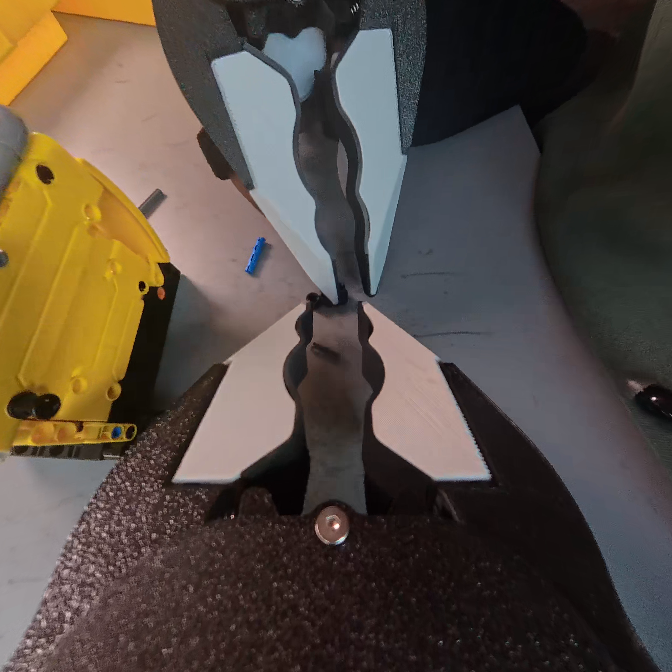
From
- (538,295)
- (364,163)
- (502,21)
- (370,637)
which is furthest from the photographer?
(502,21)

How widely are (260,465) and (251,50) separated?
13.3cm

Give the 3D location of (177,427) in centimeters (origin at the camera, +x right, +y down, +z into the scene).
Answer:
(-3.9, 2.3, 7.4)

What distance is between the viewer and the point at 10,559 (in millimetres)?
139

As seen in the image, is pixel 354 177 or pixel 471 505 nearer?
pixel 471 505

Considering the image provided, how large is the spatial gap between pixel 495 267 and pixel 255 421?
0.527 feet

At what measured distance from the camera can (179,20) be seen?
9.7cm

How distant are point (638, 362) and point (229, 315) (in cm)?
19.3

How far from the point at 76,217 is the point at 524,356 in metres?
0.198

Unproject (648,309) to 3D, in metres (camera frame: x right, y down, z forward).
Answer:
(0.123, -0.010, 0.115)

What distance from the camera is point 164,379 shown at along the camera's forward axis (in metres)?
0.163

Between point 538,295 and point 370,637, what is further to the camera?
point 538,295

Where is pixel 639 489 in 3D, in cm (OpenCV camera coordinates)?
(13.7, 7.0, 13.2)

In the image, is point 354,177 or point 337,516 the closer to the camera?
point 337,516

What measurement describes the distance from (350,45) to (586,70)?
0.731ft

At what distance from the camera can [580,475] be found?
13.5cm

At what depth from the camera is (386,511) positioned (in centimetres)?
13.6

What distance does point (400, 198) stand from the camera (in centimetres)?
19.1

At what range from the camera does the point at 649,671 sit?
0.131 feet

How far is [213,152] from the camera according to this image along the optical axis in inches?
5.70

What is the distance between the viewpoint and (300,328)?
11.7 cm

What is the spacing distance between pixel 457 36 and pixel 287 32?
0.164m

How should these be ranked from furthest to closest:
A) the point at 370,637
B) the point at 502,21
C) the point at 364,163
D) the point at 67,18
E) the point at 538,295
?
1. the point at 67,18
2. the point at 502,21
3. the point at 538,295
4. the point at 364,163
5. the point at 370,637
